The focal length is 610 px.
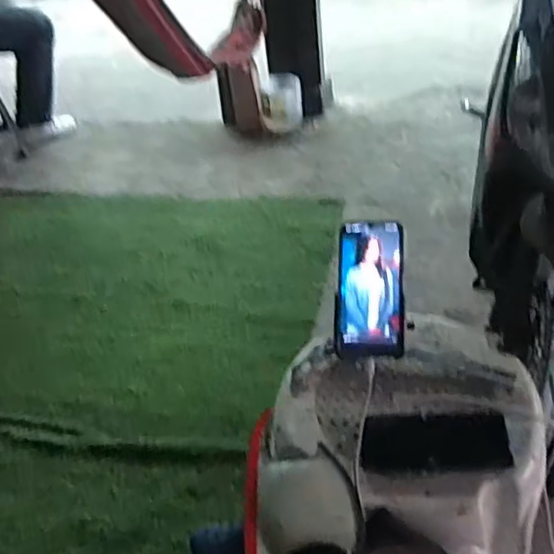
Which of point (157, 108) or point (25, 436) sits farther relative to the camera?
point (157, 108)

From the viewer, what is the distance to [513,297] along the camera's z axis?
1.014 metres

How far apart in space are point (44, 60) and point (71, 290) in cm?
123.5

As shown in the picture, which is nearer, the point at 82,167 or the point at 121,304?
the point at 121,304

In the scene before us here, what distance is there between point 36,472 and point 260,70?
163.9 cm

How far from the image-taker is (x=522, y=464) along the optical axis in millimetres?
642

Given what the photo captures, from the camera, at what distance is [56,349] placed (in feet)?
4.966

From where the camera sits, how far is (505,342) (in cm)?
103.5

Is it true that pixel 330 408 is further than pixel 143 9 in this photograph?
No

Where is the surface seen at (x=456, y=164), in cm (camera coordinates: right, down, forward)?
(60.4, -37.8, 205.2)

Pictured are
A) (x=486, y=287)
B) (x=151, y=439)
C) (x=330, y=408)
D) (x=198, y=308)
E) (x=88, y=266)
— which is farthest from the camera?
(x=88, y=266)

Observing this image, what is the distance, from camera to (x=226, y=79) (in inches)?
93.85

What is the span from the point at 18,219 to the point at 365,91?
1550 mm

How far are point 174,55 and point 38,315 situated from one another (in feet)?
2.360

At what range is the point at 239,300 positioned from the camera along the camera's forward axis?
1582mm

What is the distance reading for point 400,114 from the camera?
246.0 cm

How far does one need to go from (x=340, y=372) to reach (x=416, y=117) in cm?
185.8

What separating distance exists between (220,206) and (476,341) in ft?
4.167

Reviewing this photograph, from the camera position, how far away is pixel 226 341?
4.886 ft

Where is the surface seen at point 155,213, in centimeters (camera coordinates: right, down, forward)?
(-38.8, -20.4, 197.5)

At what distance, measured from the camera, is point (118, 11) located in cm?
124.0

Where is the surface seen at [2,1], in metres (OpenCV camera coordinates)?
(-0.973, -0.977, 2.210)

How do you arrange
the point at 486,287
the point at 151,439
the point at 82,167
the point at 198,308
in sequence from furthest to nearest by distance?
1. the point at 82,167
2. the point at 198,308
3. the point at 151,439
4. the point at 486,287
